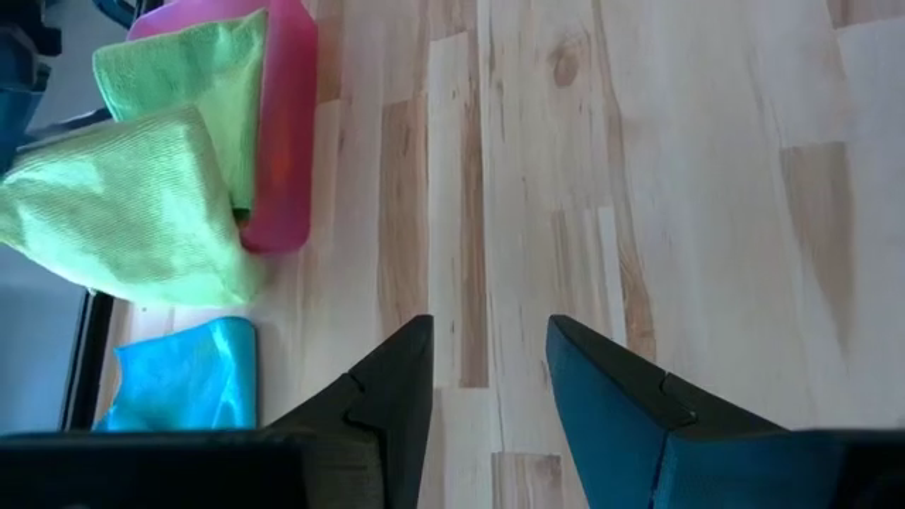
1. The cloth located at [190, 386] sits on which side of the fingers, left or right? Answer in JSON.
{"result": "left"}
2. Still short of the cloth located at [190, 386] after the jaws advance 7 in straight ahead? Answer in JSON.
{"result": true}
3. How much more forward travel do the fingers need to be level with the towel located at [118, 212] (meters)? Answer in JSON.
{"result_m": 0.195}
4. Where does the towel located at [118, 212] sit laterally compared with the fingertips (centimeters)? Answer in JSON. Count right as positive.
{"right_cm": -23.4}
